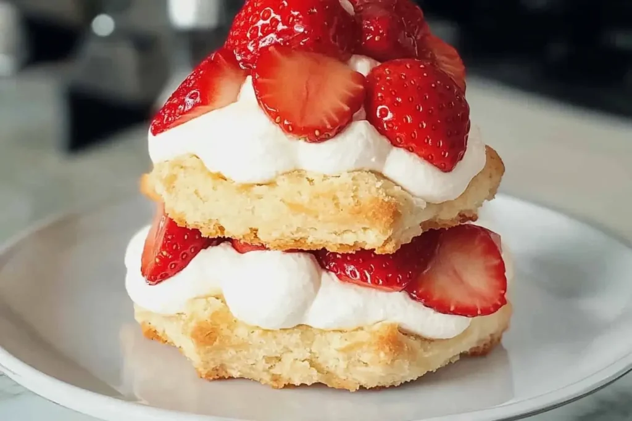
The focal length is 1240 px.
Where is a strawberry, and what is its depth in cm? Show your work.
Pixel: (382, 264)
Edge pixels: (326, 269), (431, 258)
Size in the image = sqrt((431 - 326)^2 + (269 - 258)^2) = 106 px
Actual size: about 2.3 cm
Depth = focal length * actual size / size in the image = 1240 * 2.3 / 106 = 26.9 cm
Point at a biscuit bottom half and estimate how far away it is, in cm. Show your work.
Pixel: (311, 347)
Edge pixels: (145, 335), (498, 342)
Size in the image = sqrt((498 - 145)^2 + (342 - 335)^2) = 353 px
Actual size: about 7.7 cm
Depth = focal length * actual size / size in the image = 1240 * 7.7 / 353 = 27.0 cm
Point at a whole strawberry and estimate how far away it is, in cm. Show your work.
Pixel: (419, 110)
Edge pixels: (376, 68), (462, 157)
Size in the image = sqrt((462 - 376)^2 + (157 - 68)^2) = 124 px
Actual size: about 2.6 cm
Depth = focal length * actual size / size in the image = 1240 * 2.6 / 124 = 26.0 cm
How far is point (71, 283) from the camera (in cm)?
31.4
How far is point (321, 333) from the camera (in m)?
0.269
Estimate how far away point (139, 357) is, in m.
0.280
